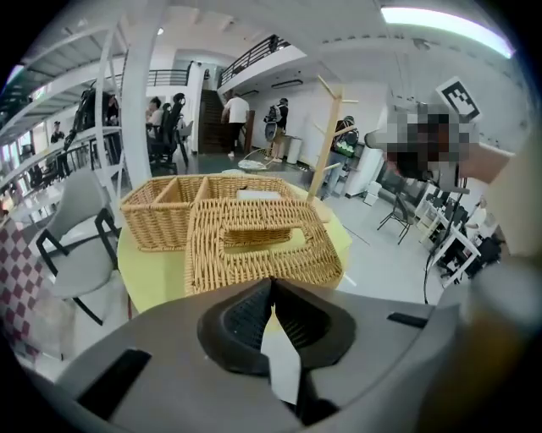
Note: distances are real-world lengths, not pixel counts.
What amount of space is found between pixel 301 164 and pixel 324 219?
360.1 centimetres

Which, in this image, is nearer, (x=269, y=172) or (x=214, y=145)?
(x=269, y=172)

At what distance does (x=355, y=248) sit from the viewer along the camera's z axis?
4.458 feet

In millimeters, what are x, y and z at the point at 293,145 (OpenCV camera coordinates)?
(581, -1888, 3130)

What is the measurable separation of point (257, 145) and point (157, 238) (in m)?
5.43

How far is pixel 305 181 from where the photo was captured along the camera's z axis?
3.06 meters

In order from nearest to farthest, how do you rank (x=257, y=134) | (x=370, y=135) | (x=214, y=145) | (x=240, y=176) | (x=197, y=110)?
(x=370, y=135) → (x=240, y=176) → (x=197, y=110) → (x=214, y=145) → (x=257, y=134)

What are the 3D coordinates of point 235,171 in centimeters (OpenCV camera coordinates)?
(-48.9, -60.7, 165.8)

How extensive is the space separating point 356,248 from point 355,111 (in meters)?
2.90

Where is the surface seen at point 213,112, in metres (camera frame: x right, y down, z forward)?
(-2.117, -3.805, 3.680)

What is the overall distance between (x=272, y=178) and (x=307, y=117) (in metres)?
3.79

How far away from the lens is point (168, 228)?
0.16 m

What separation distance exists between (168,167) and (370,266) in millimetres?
2956

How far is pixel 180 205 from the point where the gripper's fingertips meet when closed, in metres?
0.15

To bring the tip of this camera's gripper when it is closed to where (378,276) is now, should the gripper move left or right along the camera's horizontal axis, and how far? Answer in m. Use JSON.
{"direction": "right", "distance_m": 1.124}

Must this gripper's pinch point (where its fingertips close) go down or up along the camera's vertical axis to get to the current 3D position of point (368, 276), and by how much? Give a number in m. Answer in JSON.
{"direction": "down", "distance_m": 0.565}

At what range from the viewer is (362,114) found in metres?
1.96

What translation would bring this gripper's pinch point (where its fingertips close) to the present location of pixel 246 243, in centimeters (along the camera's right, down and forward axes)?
(-5.4, 0.0, 12.3)

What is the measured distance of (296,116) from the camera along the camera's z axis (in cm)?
311.1

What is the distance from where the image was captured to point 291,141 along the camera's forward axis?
3.12m

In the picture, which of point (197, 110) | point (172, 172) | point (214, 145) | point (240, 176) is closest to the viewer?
point (240, 176)

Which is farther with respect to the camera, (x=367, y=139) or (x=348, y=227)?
(x=348, y=227)

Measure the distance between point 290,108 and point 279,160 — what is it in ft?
5.57

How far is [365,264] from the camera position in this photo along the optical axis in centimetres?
116.3

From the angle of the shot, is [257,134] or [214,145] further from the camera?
[257,134]

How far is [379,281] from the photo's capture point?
998mm

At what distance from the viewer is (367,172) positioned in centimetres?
270.2
